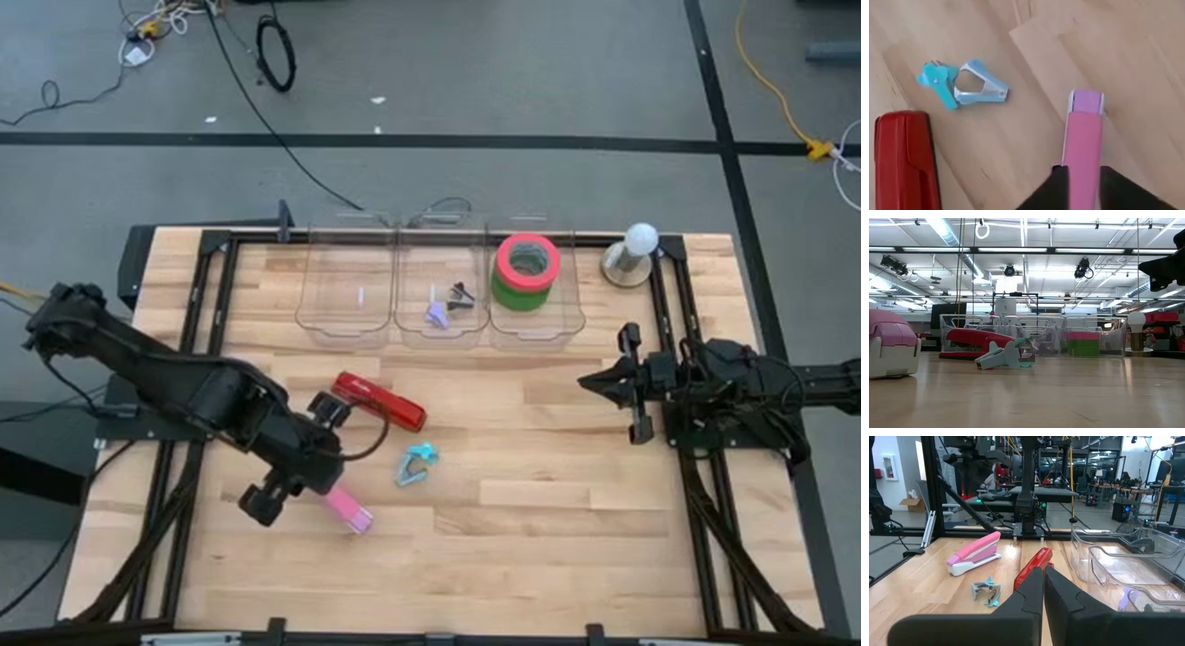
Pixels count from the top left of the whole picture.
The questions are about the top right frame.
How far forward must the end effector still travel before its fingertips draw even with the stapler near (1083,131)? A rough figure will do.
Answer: 0.14 metres.
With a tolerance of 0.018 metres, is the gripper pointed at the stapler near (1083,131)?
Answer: No.
